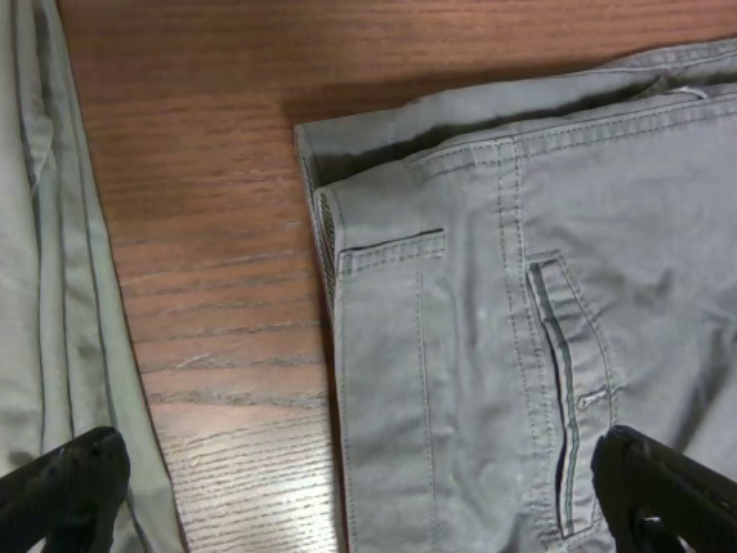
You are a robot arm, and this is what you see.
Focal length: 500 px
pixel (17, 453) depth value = 7.0 in
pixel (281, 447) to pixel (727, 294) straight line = 9.2 in
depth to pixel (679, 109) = 8.9 in
